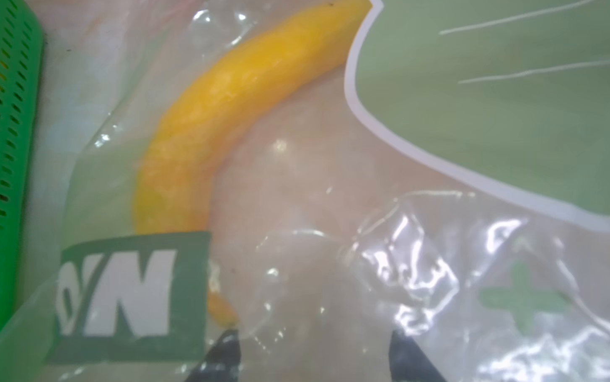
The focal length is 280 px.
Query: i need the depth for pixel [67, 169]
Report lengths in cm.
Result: Roughly 17.4 cm from the viewpoint.
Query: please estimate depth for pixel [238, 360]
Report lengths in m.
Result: Close to 0.098 m.
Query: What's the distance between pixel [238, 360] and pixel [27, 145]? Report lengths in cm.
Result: Around 17.8 cm, point to point.
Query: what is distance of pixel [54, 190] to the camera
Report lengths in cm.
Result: It's roughly 17.1 cm from the lens.
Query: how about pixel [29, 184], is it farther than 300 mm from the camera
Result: No
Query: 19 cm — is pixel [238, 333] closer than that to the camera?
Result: Yes
